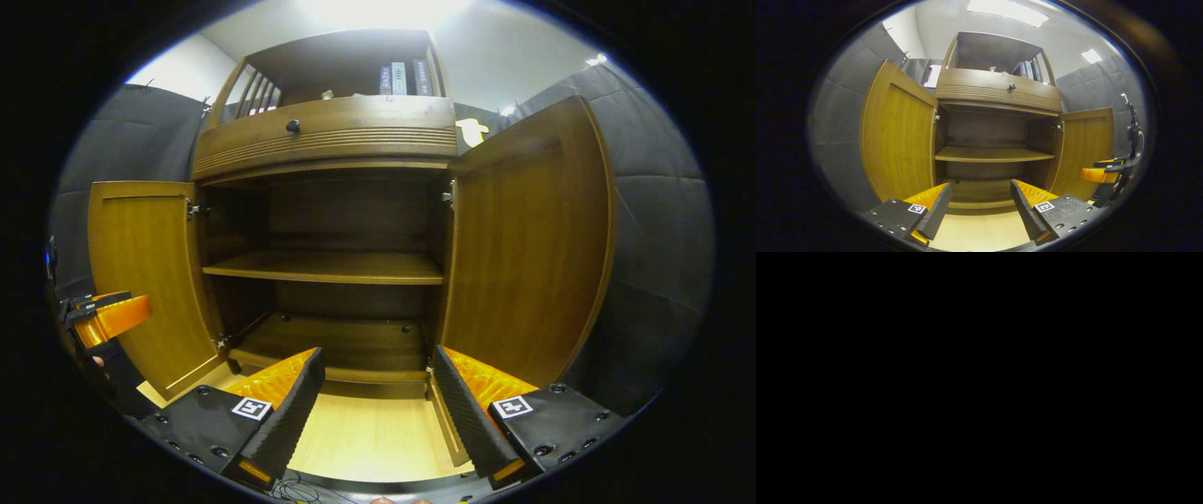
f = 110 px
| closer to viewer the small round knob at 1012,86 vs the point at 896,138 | The point at 896,138 |
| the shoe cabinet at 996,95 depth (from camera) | 41.9 cm |
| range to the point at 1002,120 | 83.7 cm |
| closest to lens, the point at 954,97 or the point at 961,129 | The point at 954,97 |
